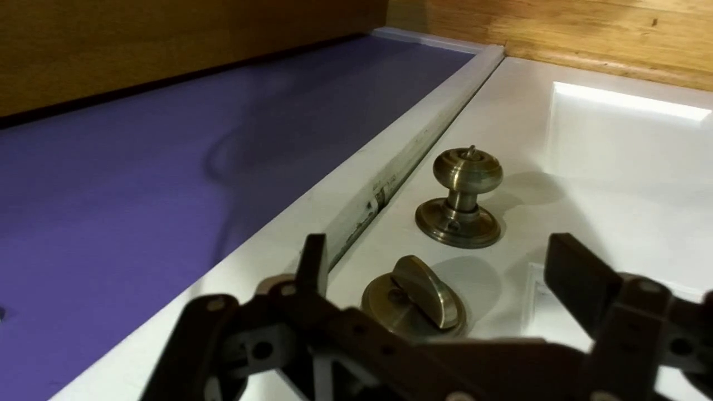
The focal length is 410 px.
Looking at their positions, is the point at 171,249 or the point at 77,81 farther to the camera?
the point at 77,81

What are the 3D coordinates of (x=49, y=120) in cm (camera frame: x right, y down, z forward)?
(-31.8, -8.5, 42.0)

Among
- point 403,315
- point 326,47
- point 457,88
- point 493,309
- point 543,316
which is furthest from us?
point 326,47

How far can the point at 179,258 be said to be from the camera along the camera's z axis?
26.7 cm

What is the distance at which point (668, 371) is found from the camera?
245mm

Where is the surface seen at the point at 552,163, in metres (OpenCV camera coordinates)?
(0.226, -0.046, 0.479)

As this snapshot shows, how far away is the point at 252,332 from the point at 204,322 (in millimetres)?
15

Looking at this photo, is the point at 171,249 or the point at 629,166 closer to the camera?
the point at 171,249

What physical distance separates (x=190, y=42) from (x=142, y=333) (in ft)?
1.549

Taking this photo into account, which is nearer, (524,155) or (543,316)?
(543,316)

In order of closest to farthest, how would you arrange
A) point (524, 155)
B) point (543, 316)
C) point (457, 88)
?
point (543, 316) < point (524, 155) < point (457, 88)

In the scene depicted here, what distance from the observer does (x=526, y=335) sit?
239mm

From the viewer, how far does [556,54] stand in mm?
1064

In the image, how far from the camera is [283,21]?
0.724m

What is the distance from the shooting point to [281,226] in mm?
273

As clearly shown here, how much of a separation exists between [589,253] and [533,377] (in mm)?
68

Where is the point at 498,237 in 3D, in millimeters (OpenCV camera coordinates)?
(107, 27, 316)

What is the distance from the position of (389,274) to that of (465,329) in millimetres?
55

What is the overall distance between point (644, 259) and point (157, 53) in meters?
0.555

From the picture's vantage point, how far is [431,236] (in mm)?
310

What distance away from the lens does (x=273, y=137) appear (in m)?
0.448

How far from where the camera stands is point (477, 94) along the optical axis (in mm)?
719

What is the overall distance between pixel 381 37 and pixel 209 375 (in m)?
1.145
